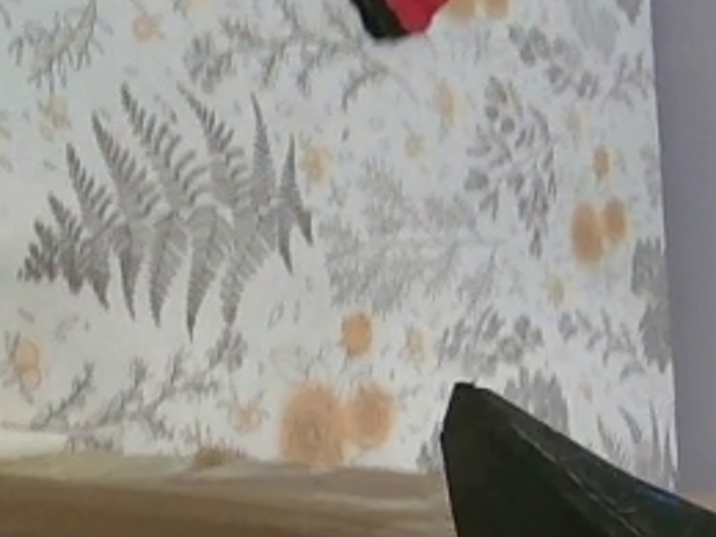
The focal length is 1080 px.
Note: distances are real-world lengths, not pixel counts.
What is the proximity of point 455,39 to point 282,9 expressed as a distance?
0.14 meters

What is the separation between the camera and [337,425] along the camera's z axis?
19.19 inches

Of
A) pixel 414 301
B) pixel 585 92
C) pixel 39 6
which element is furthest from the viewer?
pixel 585 92

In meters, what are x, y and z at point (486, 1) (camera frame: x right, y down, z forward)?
(0.069, -0.149, 0.619)

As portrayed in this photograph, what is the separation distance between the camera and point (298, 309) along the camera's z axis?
18.64 inches

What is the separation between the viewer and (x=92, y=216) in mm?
389

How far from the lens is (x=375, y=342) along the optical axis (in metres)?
0.51

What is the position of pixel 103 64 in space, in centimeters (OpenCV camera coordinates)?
(-9.6, -7.7, 39.9)

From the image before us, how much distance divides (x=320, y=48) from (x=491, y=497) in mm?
394

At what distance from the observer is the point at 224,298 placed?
0.44 meters

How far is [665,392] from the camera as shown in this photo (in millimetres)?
752

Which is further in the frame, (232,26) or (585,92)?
(585,92)

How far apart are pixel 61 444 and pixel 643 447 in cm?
45.3

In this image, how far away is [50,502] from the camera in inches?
10.10

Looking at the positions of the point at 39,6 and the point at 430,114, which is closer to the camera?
the point at 39,6

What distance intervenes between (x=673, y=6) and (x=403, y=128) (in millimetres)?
368

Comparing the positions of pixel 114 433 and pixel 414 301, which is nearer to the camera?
pixel 114 433

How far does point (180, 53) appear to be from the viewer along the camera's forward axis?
0.43 metres

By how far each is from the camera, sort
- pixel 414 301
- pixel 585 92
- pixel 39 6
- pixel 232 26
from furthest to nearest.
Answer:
pixel 585 92
pixel 414 301
pixel 232 26
pixel 39 6

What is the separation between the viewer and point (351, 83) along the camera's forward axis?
1.694ft

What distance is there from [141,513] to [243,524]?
31 mm

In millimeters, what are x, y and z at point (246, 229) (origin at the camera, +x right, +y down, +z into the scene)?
(-47, -16, 452)

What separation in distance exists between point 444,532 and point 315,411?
288 mm
